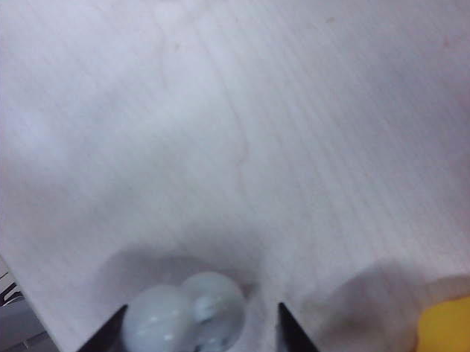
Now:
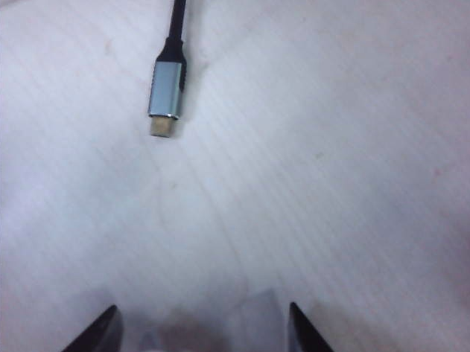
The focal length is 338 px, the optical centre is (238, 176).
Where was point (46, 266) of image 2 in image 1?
[45, 123]
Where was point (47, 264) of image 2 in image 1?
[46, 121]
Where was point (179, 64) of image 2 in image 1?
out of view
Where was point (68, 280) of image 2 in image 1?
[69, 137]
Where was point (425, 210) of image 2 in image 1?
[429, 80]
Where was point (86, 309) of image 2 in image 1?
[88, 164]
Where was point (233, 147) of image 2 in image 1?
[240, 8]
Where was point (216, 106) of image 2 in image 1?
out of view
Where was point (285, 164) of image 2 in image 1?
[294, 28]
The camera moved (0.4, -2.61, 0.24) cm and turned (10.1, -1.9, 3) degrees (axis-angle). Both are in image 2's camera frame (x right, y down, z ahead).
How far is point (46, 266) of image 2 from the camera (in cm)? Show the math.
In image 1: (45, 123)
Lens distortion: small
Without the rotation = (45, 123) rotated by (-10.1, 1.9, -3) degrees = (60, 193)
Shift in y = 193 - 266 = -73 px
Pixels from centre = 193 - 176 = 17 px
Depth = (focal length * move down - pixels from centre * move ahead) / shift = (338 * (-2.61) - 17 * 0.24) / (-73) = (-882.18 - 4.08) / (-73) = -886.26 / (-73) = 12.1 cm
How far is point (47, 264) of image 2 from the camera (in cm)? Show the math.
In image 1: (46, 121)
Lens distortion: small
Without the rotation = (46, 121) rotated by (-10.1, 1.9, -3) degrees = (61, 191)
Shift in y = 191 - 264 = -73 px
Pixels from centre = 191 - 176 = 15 px
Depth = (focal length * move down - pixels from centre * move ahead) / shift = (338 * (-2.61) - 15 * 0.24) / (-73) = (-882.18 - 3.6) / (-73) = -885.78 / (-73) = 12.1 cm
